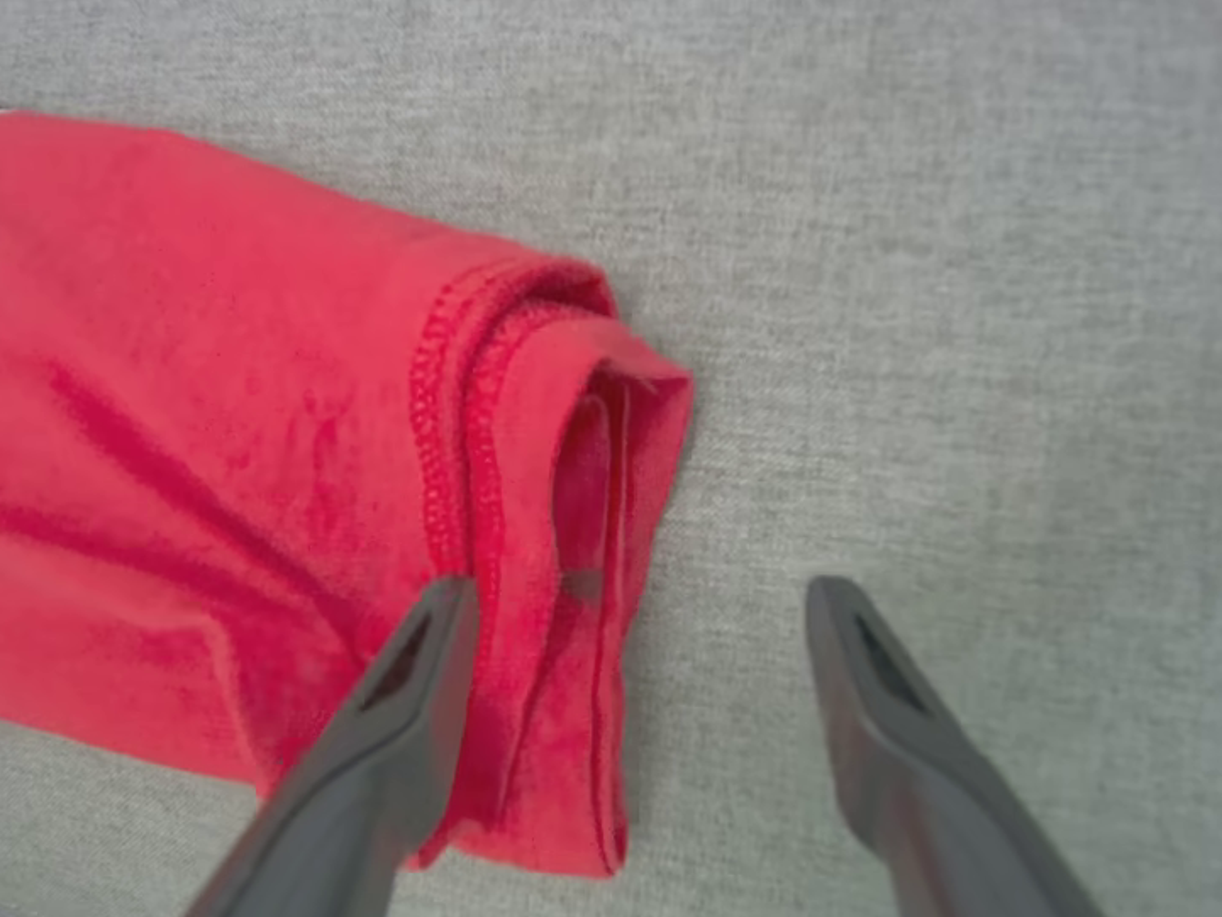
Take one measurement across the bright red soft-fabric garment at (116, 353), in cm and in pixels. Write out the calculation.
True size ≈ 12.5 cm
Endpoints: (10, 718), (179, 138)
Size in pixels = √((179 − 10)² + (718 − 138)²) = 604 px
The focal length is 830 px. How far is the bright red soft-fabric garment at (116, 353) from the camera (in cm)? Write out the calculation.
Depth = focal length × true size ÷ size in pixels = 830 × 12.5 ÷ 604 = 17.2 cm
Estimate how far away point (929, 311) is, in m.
0.131
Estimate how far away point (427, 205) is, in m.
0.149
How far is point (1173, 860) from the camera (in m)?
0.126
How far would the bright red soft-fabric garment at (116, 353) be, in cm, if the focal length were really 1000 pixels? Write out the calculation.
Depth = focal length × true size ÷ size in pixels = 1000 × 12.5 ÷ 604 = 20.7 cm
